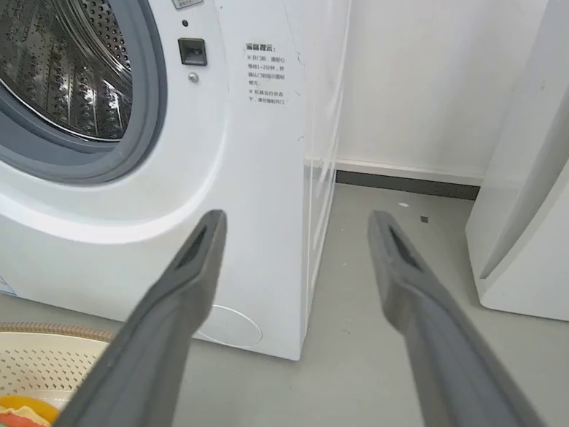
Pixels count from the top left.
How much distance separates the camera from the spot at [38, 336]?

Around 48.3 cm.

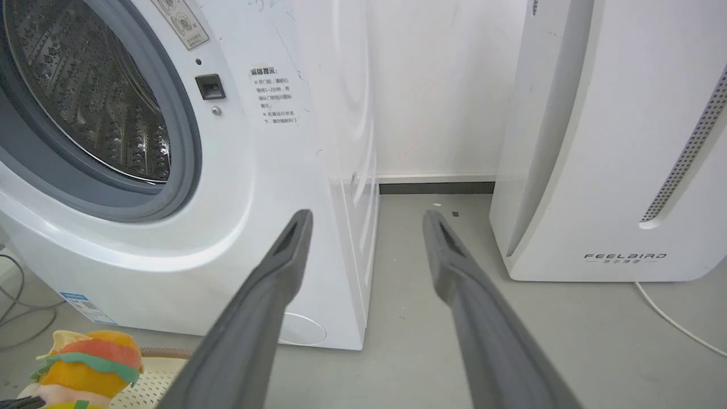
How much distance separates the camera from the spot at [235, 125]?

Around 27.4 cm.

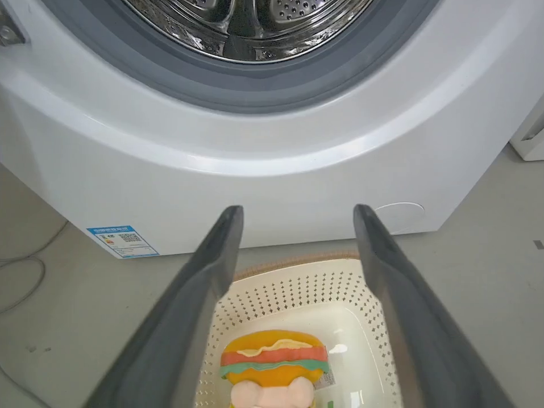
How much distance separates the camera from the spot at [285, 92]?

Around 28.6 cm.

